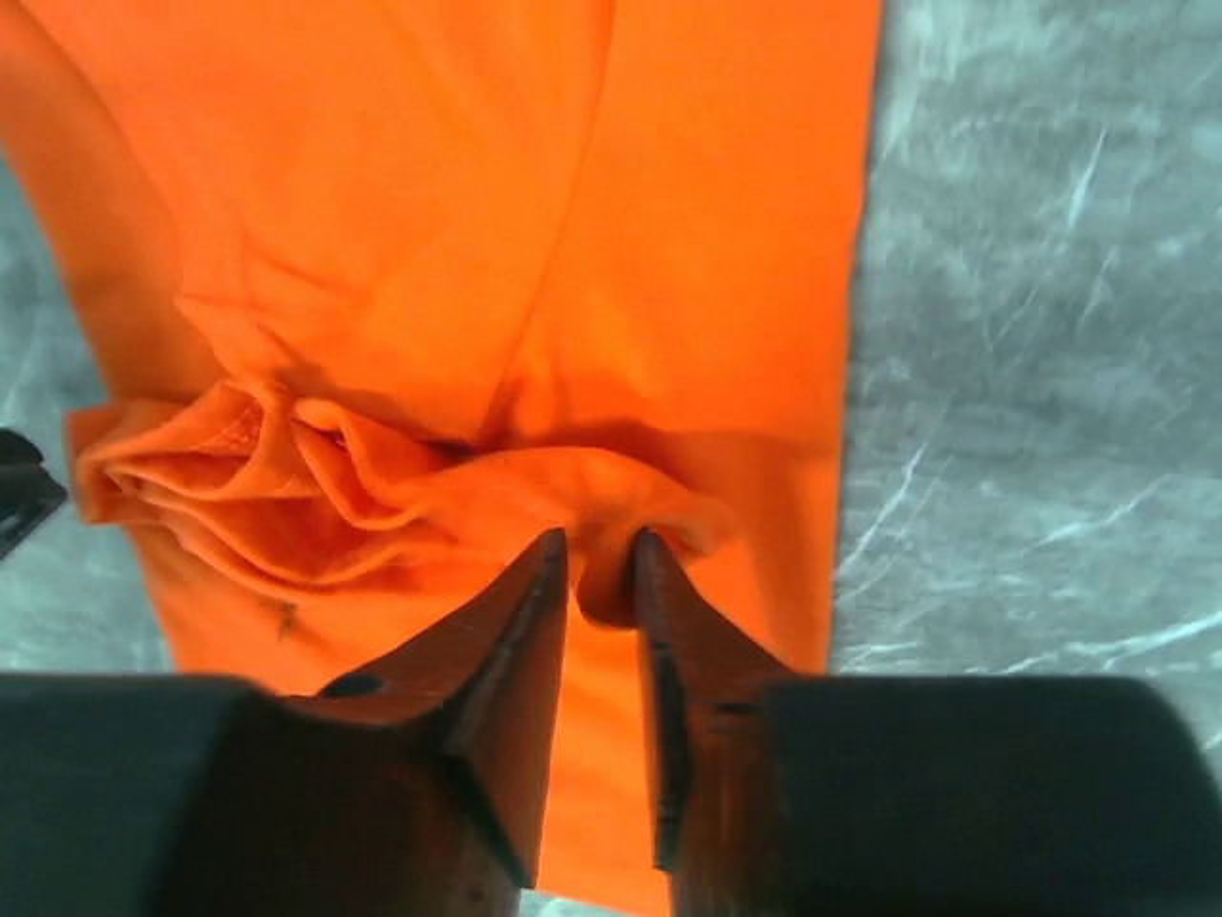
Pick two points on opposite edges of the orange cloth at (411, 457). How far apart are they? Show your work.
Real size: about 19.8 cm
Edges: (75, 457), (837, 457)
Size in the image = 837 - 75 = 762 px
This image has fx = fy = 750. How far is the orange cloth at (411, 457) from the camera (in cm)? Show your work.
Distance = focal length * real size / size in the image = 750 * 19.8 / 762 = 19.5 cm
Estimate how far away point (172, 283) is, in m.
0.207
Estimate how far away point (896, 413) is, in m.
0.172
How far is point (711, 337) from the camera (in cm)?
16.8
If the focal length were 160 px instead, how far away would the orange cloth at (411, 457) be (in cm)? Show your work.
Distance = focal length * real size / size in the image = 160 * 19.8 / 762 = 4.2 cm
